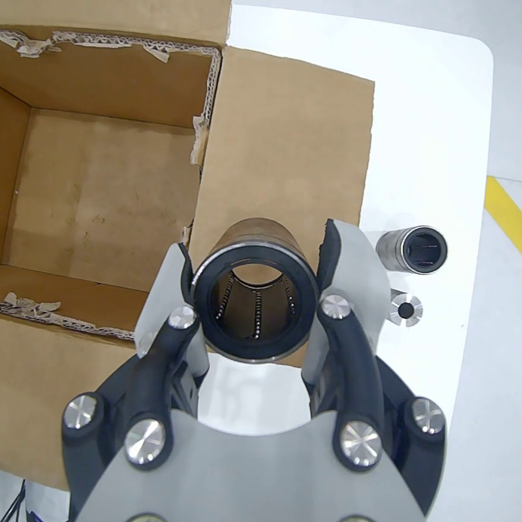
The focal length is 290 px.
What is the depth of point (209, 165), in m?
0.212
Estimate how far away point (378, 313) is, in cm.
8.8
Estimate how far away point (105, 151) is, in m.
0.370
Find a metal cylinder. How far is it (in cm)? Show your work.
Location: (417, 249)
Opposite edges: (411, 227), (411, 272)
Apparent span = 272 - 227 = 45 px
Physical span: about 4.6 cm
Depth = focal length * physical span / apparent span = 290 * 4.6 / 45 = 29.6 cm
